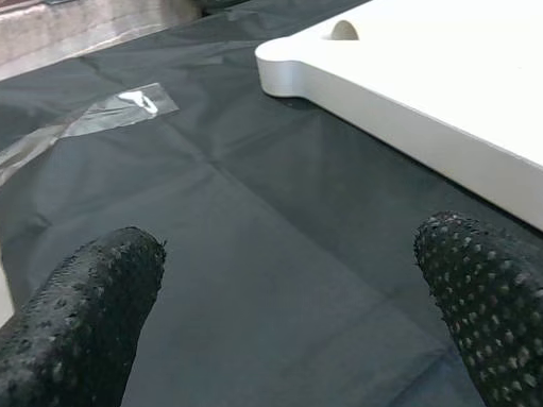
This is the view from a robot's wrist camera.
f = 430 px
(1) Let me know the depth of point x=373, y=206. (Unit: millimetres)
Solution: 236 mm.
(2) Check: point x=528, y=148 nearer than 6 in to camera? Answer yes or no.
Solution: No.
